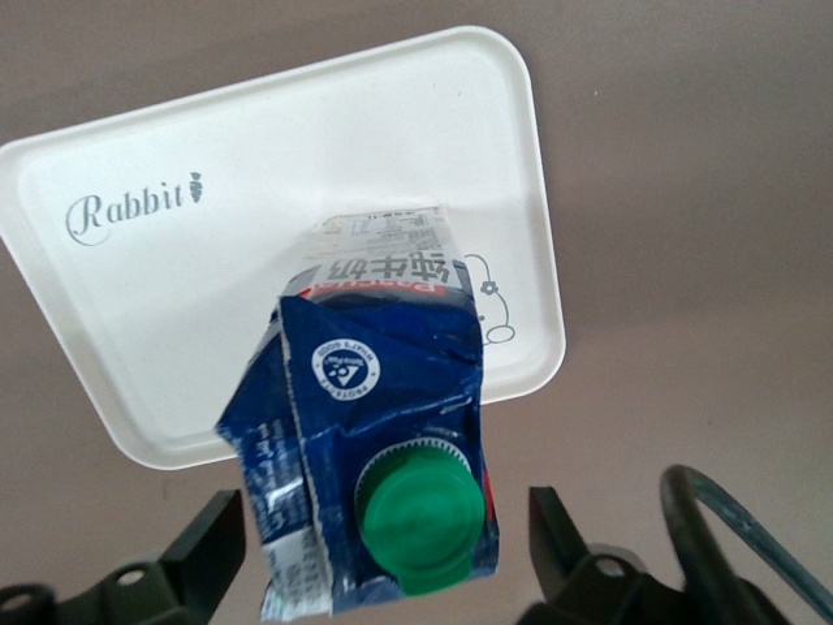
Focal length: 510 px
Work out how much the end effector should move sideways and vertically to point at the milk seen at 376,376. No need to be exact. Left by 0.00 meters, up by 0.05 meters
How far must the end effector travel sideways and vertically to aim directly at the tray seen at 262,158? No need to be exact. Left by 0.07 meters, up by 0.13 meters
